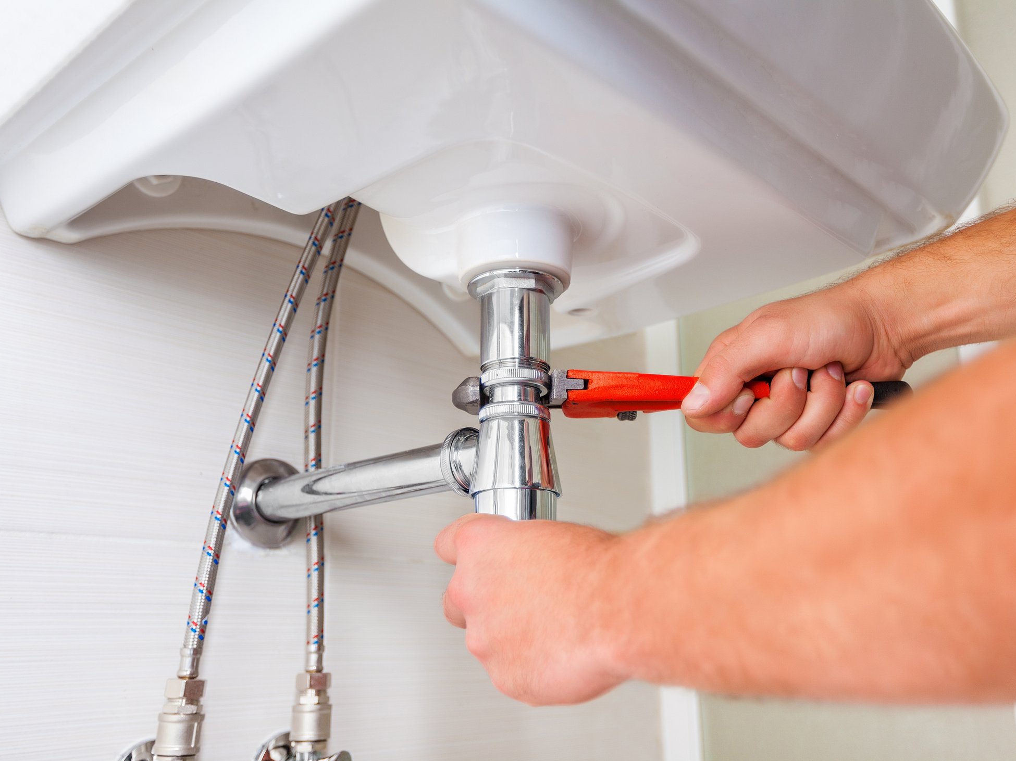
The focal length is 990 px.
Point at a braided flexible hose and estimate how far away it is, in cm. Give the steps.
Location: (242, 445)
Endpoints: (178, 673), (325, 207)
Span in pixels = √((325 − 178)² + (673 − 207)²) = 489 px
True span ≈ 30.3 cm
Distance from the camera = focal length × true span / span in pixels = 990 × 30.3 / 489 = 61.3 cm
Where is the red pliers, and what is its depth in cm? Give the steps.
Location: (656, 393)
Endpoints: (550, 393), (908, 389)
Span in pixels = √((908 − 550)² + (393 − 389)²) = 358 px
True span ≈ 20.4 cm
Distance from the camera = focal length × true span / span in pixels = 990 × 20.4 / 358 = 56.4 cm
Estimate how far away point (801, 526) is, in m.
0.302
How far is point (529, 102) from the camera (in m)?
0.459
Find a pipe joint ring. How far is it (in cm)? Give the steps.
Location: (513, 410)
Endpoints: (479, 411), (547, 409)
Span in pixels = √((547 − 479)² + (411 − 409)²) = 68 px
True span ≈ 3.7 cm
Distance from the camera = focal length × true span / span in pixels = 990 × 3.7 / 68 = 53.9 cm
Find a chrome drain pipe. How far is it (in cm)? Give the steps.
Location: (514, 395)
Endpoints: (514, 269), (517, 519)
Span in pixels = √((517 − 514)² + (519 − 269)²) = 250 px
True span ≈ 13.7 cm
Distance from the camera = focal length × true span / span in pixels = 990 × 13.7 / 250 = 54.3 cm
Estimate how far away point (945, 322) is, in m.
0.646
